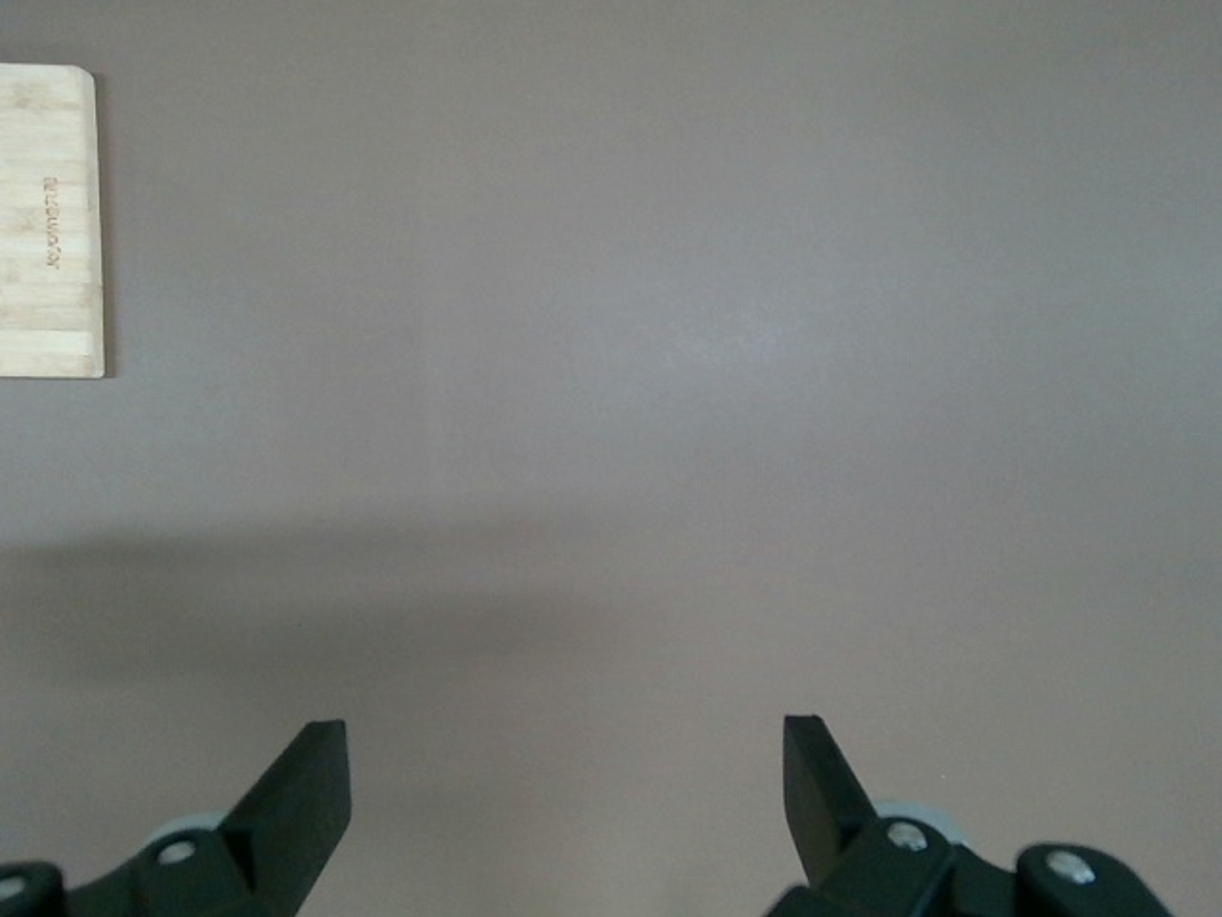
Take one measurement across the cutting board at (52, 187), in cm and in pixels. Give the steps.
Physical size ≈ 23.6 cm
Edges: (52, 65), (52, 375)
Size in the image = 375 − 65 = 310 px
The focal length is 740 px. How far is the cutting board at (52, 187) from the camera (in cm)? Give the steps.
Depth = focal length × physical size ÷ size in the image = 740 × 23.6 ÷ 310 = 56.3 cm
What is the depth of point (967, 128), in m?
0.590
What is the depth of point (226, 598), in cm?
60.1
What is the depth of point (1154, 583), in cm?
61.5
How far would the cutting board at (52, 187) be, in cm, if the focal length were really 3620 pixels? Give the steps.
Depth = focal length × physical size ÷ size in the image = 3620 × 23.6 ÷ 310 = 275.6 cm
